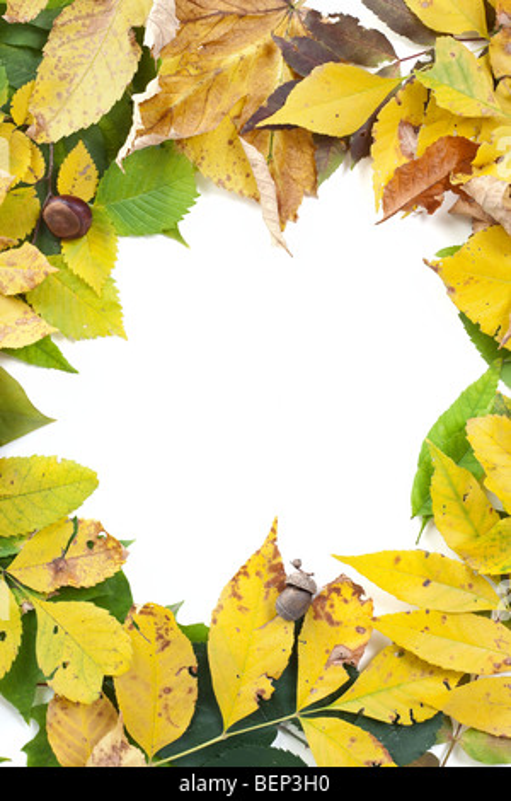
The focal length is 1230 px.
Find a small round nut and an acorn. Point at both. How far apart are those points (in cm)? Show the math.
Small round nut: pixel (67, 217), depth ≈ 53.6 cm
Acorn: pixel (295, 593), depth ≈ 50.5 cm
Gap across the image ≈ 18.7 cm
Depth gap = 53.6 − 50.5 = 3.1 cm
Total distance = √(gap across the image² + depth gap²) = √(18.7² + 3.1²) = 19.0 cm
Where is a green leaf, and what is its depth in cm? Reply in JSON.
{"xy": [453, 437], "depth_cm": 52.6}
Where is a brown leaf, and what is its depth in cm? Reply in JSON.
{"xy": [428, 176], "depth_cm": 52.6}
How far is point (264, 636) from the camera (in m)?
0.510
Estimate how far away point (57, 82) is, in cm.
53.6
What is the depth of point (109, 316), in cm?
54.5
